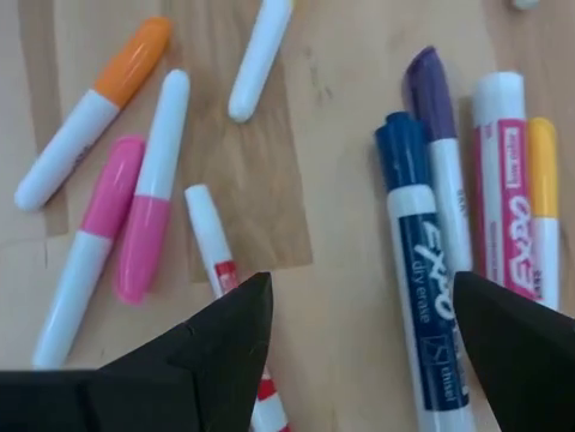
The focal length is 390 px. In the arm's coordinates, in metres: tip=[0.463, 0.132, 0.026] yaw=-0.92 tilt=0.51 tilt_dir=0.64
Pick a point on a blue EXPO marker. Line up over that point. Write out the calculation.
Blue EXPO marker: at (422, 288)
Spot straight below the gripper: (353, 282)
Offset right in the picture ≈ 0.022 m
Offset up in the picture ≈ -0.001 m
Picture right, in the arm's axes = (cos(yaw), sin(yaw)) = (cos(-0.92), sin(-0.92)) = (0.606, -0.796)
Picture up, in the arm's axes = (-sin(yaw), cos(yaw)) = (0.796, 0.606)
Move = offset right × picture right + offset up × picture up = 0.022 × (0.606, -0.796) + (-0.001) × (0.796, 0.606) = (0.013, -0.018) m
New position = tip + move = (0.463, 0.132) + (0.013, -0.018) = (0.476, 0.114) m
Distance to move = √(0.013² + (-0.018)²) = 0.022 m
Lined up to begin with (within 0.02 m)? 0.022 ≥ 0.02, so no
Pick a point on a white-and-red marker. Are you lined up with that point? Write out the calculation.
White-and-red marker: at (223, 270)
Spot straight below the gripper: (353, 282)
Offset right in the picture ≈ -0.046 m
Offset up in the picture ≈ 0.004 m
Picture right, in the arm's axes = (cos(yaw), sin(yaw)) = (cos(-0.92), sin(-0.92)) = (0.606, -0.796)
Picture up, in the arm's axes = (-sin(yaw), cos(yaw)) = (0.796, 0.606)
Move = offset right × picture right + offset up × picture up = -0.046 × (0.606, -0.796) + 0.004 × (0.796, 0.606) = (-0.025, 0.039) m
New position = tip + move = (0.463, 0.132) + (-0.025, 0.039) = (0.438, 0.171) m
Distance to move = √((-0.025)² + 0.039²) = 0.046 m
Lined up (within 0.02 m)? 0.046 ≥ 0.02, so no
